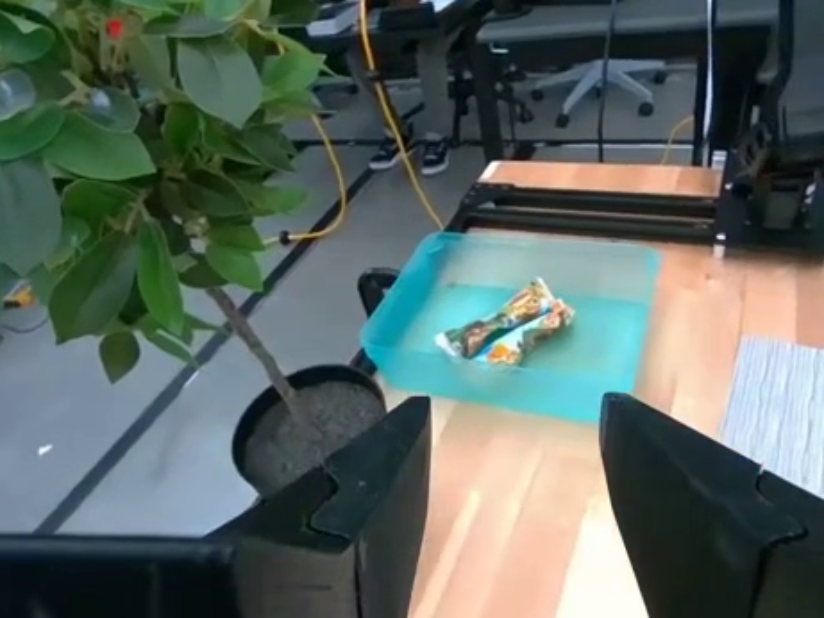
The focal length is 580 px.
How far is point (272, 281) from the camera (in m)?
2.372
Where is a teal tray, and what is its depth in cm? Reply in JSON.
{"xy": [465, 270], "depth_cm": 70.0}
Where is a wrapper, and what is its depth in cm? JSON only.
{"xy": [462, 340], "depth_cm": 59.7}
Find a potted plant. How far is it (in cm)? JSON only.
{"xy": [79, 109], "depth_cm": 19.5}
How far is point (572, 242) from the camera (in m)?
0.645
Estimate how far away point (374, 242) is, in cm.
244.4
